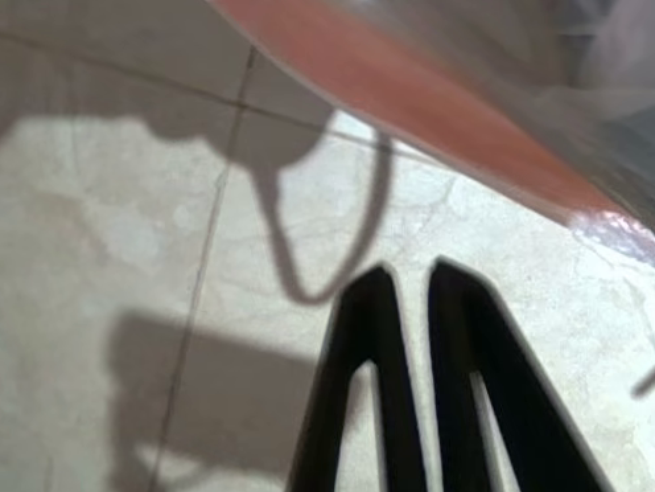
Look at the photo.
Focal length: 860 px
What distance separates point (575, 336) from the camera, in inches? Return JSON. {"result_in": 18.9}
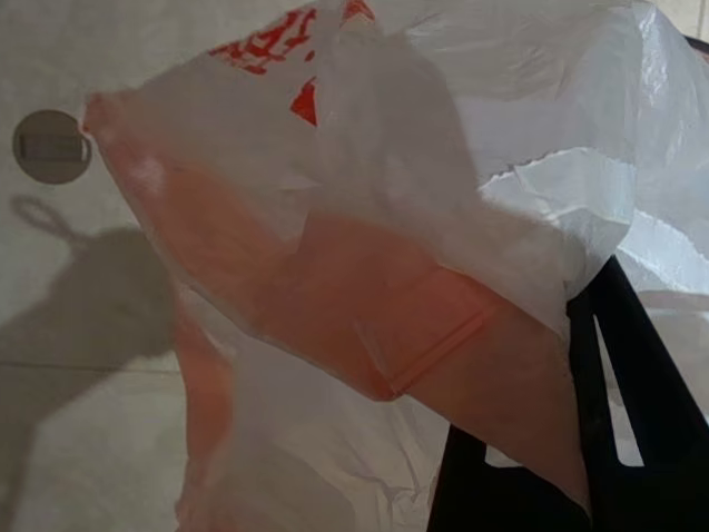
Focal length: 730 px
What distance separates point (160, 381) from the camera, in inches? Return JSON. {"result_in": 26.0}
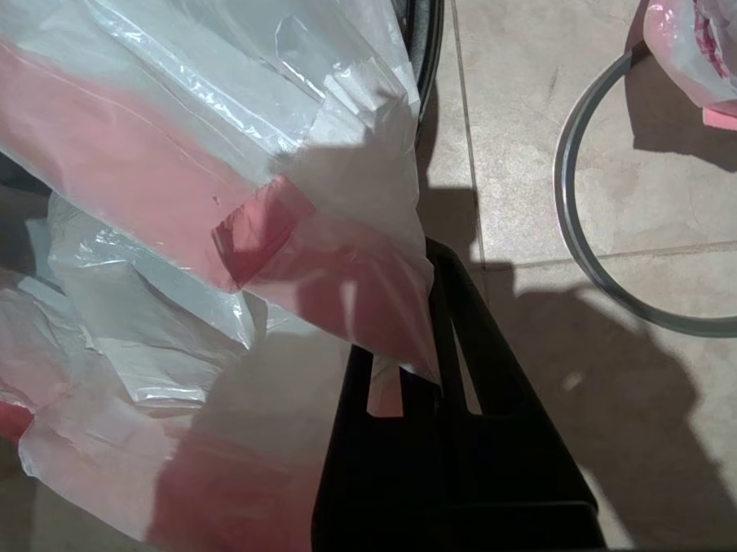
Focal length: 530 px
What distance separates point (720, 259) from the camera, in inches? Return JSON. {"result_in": 16.8}
